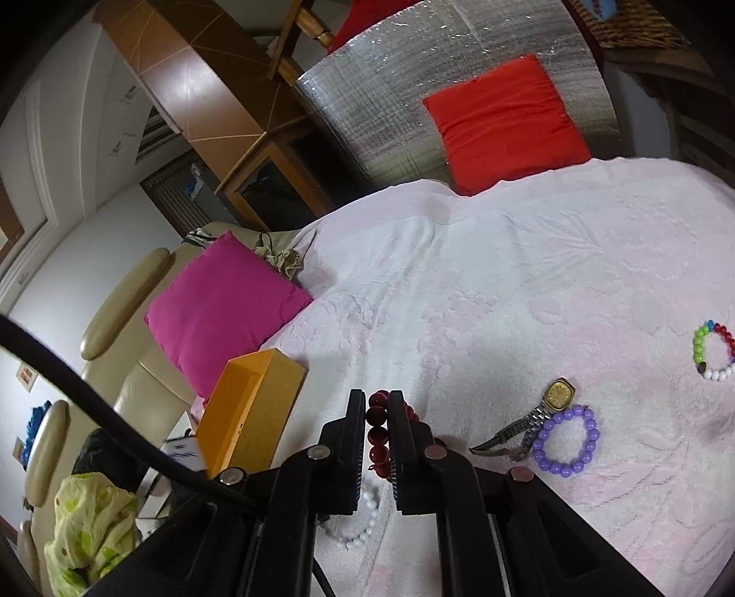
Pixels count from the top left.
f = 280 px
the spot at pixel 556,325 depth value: 237 mm
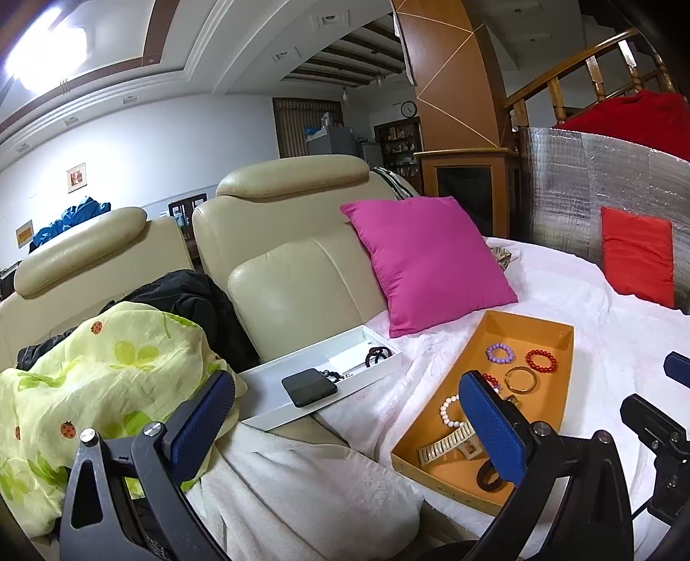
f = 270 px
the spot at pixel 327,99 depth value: 4220 mm
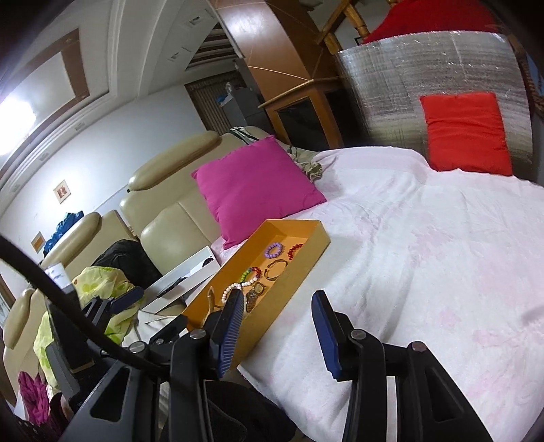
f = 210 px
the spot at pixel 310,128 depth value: 1028 mm
